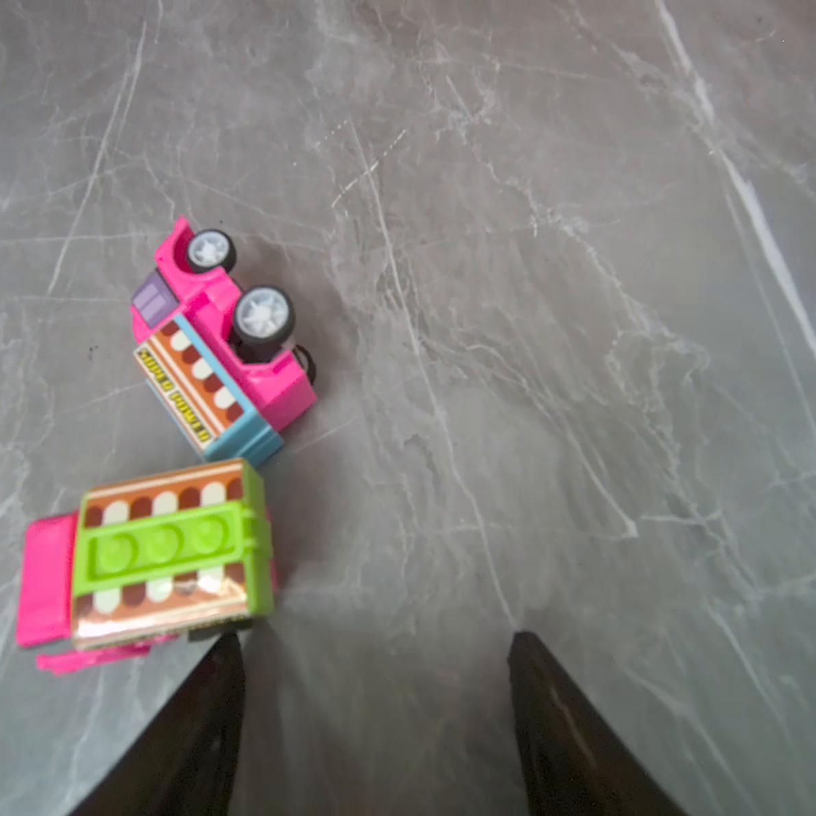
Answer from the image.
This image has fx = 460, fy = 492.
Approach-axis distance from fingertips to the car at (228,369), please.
Around 0.029m to go.
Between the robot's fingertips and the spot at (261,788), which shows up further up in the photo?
In the photo, the robot's fingertips appear further up.
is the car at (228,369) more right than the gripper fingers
no
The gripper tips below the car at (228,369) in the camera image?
Yes.
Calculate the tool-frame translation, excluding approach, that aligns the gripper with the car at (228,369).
You'd move 0.031m to the left and 0.047m up.
